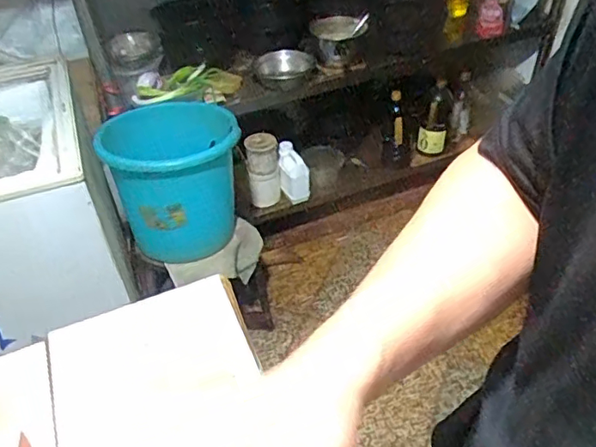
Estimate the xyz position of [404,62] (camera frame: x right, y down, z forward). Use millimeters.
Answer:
(356, -541, 1861)

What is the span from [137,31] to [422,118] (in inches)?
39.03

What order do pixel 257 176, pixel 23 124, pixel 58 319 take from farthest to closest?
pixel 257 176 → pixel 23 124 → pixel 58 319

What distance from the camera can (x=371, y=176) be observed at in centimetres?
206.7

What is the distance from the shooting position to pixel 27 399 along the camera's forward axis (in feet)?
2.42

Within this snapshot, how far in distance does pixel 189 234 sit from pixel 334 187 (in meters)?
0.69

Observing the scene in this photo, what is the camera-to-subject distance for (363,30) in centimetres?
165.9

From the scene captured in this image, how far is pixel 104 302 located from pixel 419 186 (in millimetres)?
1327

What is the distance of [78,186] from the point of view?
108.4cm

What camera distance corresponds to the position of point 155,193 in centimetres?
128.2

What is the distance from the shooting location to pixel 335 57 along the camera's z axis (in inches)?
65.34

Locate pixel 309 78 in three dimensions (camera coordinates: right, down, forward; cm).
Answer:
(3.5, -43.4, 165.5)

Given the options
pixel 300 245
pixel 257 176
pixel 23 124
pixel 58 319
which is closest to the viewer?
pixel 58 319

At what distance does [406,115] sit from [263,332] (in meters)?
0.91

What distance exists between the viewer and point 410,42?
1.83 metres

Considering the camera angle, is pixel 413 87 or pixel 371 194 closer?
pixel 413 87

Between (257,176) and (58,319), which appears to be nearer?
(58,319)

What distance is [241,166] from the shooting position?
5.539ft

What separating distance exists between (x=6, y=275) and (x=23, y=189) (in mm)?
217

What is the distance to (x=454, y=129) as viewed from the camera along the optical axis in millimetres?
2024

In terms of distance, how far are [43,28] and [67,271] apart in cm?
92.2

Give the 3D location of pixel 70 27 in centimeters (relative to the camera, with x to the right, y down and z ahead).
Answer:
(-74.1, -64.2, 179.9)

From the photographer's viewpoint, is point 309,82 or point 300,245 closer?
point 309,82
